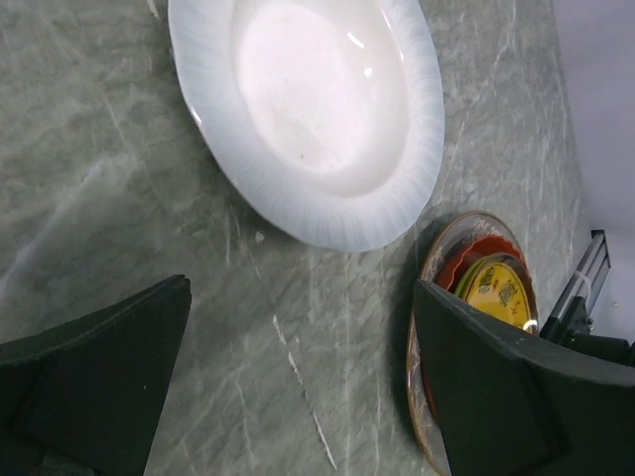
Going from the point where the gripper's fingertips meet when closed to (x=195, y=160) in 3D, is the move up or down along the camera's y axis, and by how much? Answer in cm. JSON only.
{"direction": "up", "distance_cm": 5.5}

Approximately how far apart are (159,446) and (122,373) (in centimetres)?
8.6

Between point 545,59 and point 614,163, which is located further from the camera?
point 614,163

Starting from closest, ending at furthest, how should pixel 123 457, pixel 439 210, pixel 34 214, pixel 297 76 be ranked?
pixel 123 457
pixel 34 214
pixel 297 76
pixel 439 210

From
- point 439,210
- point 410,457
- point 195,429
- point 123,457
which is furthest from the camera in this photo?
point 439,210

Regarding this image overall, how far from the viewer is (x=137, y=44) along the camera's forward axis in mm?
164

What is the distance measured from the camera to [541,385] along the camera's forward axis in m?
0.064

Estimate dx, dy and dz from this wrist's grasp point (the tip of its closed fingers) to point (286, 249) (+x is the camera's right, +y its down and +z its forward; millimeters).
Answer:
(-10, -13, 64)

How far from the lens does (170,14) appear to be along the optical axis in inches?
5.41

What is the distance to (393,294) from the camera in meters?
0.274

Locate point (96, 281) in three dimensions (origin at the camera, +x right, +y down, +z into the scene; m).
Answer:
(-0.086, 0.016, 0.151)

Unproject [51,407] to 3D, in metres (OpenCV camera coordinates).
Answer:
(-0.050, 0.032, 0.073)

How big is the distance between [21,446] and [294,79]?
192 millimetres

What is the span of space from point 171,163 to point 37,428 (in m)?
0.124

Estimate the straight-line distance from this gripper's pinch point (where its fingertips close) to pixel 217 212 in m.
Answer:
0.064

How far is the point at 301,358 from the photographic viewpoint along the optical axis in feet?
0.710

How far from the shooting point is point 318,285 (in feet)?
0.746

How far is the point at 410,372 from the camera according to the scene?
0.811 feet

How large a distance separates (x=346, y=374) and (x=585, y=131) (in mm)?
604

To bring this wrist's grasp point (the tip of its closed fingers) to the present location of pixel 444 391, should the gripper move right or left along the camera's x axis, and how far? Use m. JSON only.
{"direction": "right", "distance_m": 0.043}

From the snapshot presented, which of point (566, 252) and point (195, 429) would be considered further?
point (566, 252)

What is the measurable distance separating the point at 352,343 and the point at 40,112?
0.644 ft

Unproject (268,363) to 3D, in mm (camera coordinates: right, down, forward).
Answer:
(-25, 64, 202)

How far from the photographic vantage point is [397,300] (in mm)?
276

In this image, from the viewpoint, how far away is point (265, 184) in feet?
0.539

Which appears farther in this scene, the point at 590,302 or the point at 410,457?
the point at 590,302

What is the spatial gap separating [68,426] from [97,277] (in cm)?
8.5
